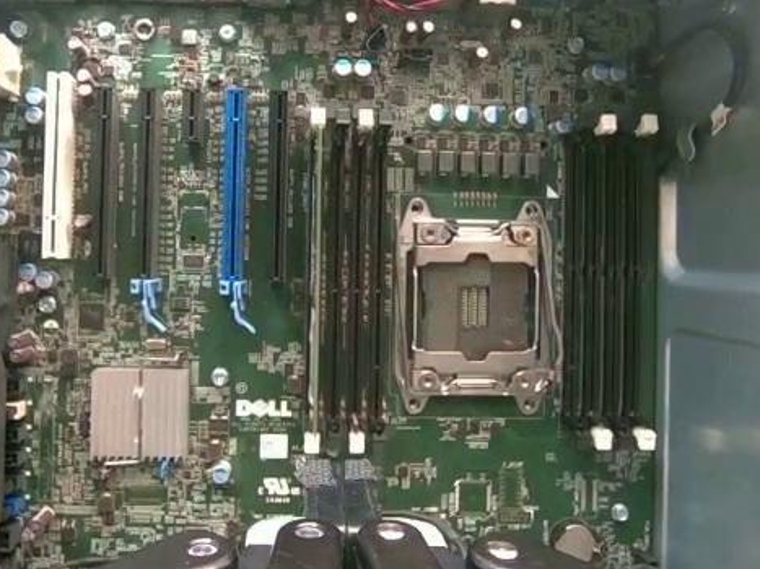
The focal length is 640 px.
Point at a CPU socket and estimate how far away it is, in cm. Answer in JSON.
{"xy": [471, 282], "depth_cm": 30.7}
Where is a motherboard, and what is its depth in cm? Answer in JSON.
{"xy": [297, 238], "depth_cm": 30.8}
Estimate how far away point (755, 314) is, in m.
0.249
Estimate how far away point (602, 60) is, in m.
0.315
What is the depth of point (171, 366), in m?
0.304
